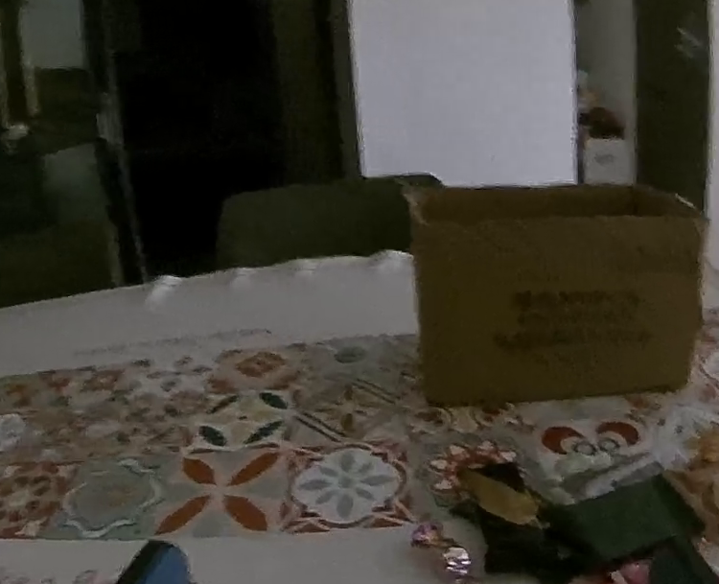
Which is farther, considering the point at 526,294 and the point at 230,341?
the point at 230,341

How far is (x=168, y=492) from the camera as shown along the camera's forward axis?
1.299ft

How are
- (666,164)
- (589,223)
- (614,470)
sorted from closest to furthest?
(614,470), (589,223), (666,164)

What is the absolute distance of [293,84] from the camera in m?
1.67

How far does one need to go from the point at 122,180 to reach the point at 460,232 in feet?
5.12

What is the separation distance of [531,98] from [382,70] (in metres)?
0.41

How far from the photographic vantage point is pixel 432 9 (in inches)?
56.93

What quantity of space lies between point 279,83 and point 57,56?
0.72m

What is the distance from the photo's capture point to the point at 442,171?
1599 mm

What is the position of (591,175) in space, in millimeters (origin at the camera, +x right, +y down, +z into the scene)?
(1473, -787, 3560)

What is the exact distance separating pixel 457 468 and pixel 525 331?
4.63 inches

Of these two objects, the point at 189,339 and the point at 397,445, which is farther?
the point at 189,339

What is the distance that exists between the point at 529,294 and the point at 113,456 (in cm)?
35.6

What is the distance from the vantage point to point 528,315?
427 millimetres

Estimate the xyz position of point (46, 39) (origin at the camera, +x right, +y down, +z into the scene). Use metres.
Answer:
(-0.989, -0.823, 1.553)

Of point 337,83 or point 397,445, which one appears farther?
point 337,83

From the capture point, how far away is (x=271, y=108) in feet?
5.58

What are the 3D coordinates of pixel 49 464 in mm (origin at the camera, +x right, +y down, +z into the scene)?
(-272, 138, 444)

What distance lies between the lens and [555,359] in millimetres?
439

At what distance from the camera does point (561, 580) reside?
27.5 centimetres

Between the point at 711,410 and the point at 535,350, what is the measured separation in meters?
0.16

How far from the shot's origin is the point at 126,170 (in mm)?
1705

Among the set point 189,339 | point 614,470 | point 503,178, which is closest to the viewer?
point 614,470
